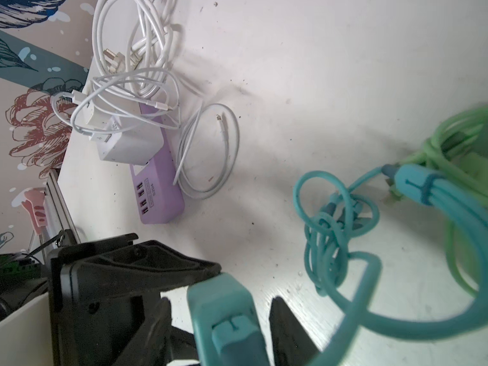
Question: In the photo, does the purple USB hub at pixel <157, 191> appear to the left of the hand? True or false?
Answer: True

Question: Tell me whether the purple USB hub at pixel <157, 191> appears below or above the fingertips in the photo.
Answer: Above

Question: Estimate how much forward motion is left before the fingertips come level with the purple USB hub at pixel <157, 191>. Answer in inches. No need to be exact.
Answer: 6

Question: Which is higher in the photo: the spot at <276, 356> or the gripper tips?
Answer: The gripper tips

